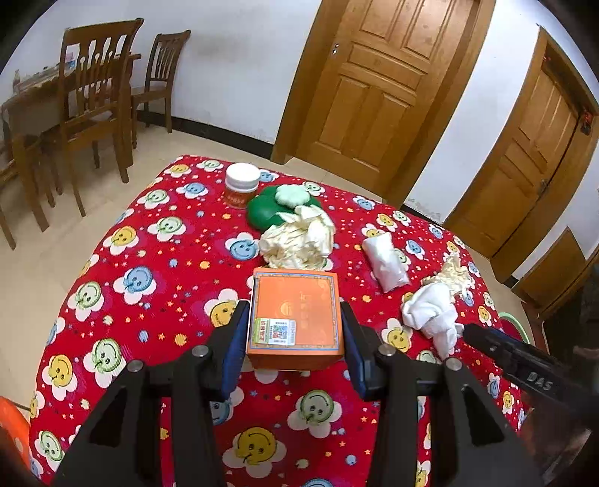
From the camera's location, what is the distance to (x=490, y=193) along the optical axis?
1.312 m

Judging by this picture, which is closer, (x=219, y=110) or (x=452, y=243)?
(x=452, y=243)

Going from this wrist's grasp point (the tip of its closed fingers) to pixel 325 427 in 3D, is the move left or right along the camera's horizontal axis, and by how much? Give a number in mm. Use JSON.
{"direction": "right", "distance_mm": 21}

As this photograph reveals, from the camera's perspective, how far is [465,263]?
0.336 m

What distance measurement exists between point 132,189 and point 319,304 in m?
1.346

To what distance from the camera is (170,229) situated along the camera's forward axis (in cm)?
21.1

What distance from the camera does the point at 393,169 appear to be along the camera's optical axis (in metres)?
1.513

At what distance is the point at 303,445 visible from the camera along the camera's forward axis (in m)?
0.114

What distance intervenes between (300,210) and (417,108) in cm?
155.6

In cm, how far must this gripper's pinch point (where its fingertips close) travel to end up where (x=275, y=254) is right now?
7.2

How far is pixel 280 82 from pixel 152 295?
4.928ft

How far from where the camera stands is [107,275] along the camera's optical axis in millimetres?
152

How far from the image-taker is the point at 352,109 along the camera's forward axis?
4.440 feet

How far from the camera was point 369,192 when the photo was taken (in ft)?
5.447

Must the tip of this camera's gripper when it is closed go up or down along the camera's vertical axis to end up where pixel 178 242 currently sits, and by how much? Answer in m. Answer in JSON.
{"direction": "up", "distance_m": 0.040}

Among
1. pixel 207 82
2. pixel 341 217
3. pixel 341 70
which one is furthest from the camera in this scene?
pixel 207 82

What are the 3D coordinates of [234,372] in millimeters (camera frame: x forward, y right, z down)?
(77, -24, 48)

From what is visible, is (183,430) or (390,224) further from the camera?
(390,224)

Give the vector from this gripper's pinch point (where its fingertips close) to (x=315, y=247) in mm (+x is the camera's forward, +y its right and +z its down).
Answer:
(51, 15, -35)

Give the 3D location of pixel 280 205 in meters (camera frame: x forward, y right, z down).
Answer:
(0.247, -0.018, -0.046)

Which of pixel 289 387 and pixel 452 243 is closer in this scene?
pixel 289 387

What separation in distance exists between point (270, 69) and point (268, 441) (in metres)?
1.642

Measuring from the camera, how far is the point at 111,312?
134mm

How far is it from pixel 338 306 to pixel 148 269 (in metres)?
0.166

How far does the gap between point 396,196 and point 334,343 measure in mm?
1551

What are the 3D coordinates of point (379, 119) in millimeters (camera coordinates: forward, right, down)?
(1329, 567, -881)

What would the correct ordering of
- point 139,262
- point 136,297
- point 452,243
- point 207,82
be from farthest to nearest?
point 207,82 → point 452,243 → point 139,262 → point 136,297
